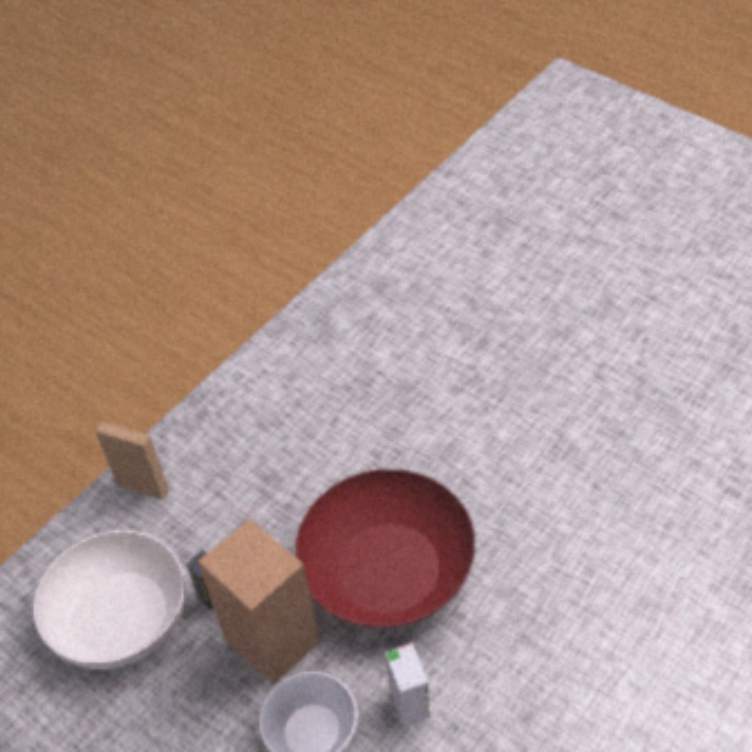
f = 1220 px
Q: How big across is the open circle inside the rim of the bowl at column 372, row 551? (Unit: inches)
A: 6.5
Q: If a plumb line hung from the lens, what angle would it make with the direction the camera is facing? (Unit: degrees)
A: 39
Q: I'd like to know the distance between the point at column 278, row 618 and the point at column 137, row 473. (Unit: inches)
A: 10.1
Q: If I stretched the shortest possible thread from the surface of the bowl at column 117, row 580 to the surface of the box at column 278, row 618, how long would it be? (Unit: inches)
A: 1.5
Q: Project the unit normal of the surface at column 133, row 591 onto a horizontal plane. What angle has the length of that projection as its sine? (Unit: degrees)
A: 0
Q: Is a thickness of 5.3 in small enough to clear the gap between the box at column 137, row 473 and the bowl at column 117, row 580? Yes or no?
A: No.
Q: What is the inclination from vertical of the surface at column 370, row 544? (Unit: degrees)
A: 90
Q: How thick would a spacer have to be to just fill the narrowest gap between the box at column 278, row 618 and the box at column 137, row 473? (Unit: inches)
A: 6.4
